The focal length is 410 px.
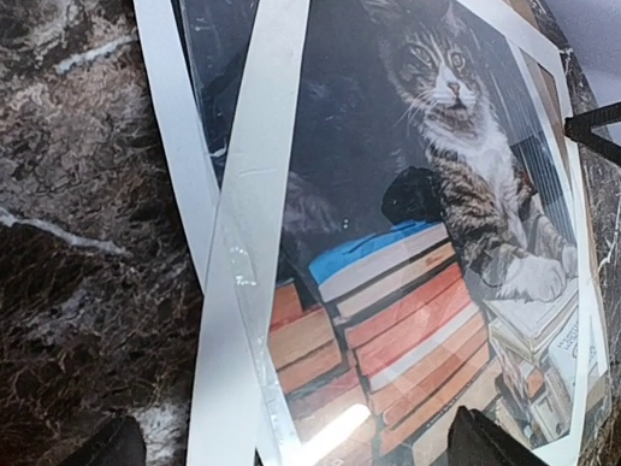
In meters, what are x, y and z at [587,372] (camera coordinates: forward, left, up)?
(0.272, -0.227, -0.114)

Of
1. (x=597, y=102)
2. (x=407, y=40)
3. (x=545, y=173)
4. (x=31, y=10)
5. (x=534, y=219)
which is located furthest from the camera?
(x=597, y=102)

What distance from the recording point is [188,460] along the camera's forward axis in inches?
4.92

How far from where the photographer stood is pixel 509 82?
270mm

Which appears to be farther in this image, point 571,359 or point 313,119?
point 571,359

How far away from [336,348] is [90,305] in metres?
0.09

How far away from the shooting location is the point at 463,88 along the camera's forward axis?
0.23 m

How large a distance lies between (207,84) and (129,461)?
0.13 meters

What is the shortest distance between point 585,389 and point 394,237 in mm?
241

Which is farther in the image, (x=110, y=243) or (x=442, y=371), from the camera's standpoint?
(x=442, y=371)

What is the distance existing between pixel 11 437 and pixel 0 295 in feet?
0.15

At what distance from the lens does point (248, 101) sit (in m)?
0.16

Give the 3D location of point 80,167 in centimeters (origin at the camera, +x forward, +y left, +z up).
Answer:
(12.4, 7.8, 2.2)

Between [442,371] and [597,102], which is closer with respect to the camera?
[442,371]

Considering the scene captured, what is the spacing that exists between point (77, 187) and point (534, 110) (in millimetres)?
313

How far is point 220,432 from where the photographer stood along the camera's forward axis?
0.13 metres

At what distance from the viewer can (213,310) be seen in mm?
138

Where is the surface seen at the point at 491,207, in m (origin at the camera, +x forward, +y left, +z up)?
(0.227, -0.107, 0.014)

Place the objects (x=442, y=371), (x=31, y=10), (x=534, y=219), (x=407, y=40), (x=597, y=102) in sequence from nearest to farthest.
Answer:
1. (x=31, y=10)
2. (x=442, y=371)
3. (x=407, y=40)
4. (x=534, y=219)
5. (x=597, y=102)

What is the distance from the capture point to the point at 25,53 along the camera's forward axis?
0.12 metres

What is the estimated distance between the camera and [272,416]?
0.14 m

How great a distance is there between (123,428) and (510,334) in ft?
0.69

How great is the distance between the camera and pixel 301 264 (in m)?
0.16
